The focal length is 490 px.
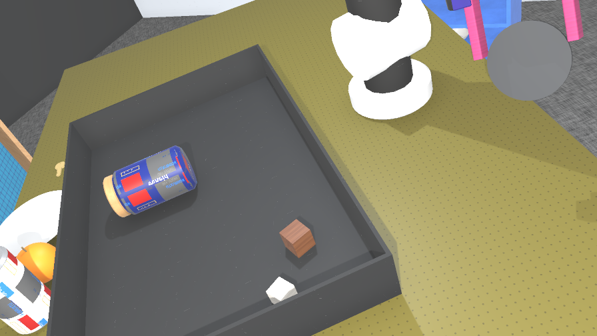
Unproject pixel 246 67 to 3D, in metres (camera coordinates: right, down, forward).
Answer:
(-0.105, -0.205, 1.002)

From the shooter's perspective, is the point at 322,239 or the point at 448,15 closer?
the point at 322,239

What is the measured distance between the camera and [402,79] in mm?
800

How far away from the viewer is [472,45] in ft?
1.835

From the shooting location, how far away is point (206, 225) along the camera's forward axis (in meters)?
0.747

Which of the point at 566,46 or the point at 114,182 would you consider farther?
the point at 114,182

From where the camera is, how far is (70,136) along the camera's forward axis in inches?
36.30

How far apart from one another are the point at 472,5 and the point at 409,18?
202 millimetres

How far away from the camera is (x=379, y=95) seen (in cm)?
81.4

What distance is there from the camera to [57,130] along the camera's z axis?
1.117 metres

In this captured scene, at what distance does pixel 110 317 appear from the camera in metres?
0.665

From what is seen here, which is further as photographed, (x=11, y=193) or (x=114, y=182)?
(x=11, y=193)

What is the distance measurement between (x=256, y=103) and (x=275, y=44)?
0.234m

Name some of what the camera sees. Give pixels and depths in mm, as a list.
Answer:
- coaster (530, 60): 535 mm
- block (297, 238): 637 mm
- plate (31, 223): 874 mm

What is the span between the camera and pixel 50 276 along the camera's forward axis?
0.736 metres

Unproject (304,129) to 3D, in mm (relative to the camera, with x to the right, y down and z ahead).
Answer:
(10, -61, 775)

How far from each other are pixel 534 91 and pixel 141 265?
1.866 ft

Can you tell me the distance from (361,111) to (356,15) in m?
0.166
